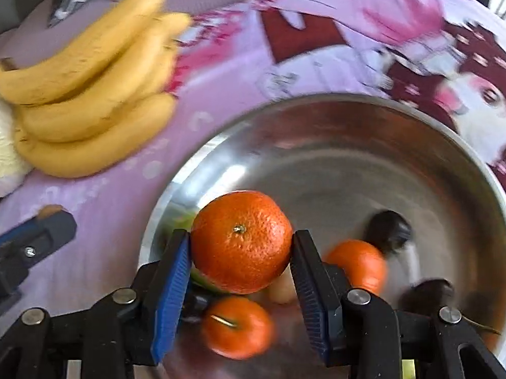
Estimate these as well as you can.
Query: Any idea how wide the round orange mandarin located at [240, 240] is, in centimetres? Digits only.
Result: 3.8
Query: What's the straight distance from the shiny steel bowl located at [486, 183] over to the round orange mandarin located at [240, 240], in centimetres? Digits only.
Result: 15.7
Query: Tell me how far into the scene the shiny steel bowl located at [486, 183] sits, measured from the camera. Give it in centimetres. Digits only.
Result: 14.7
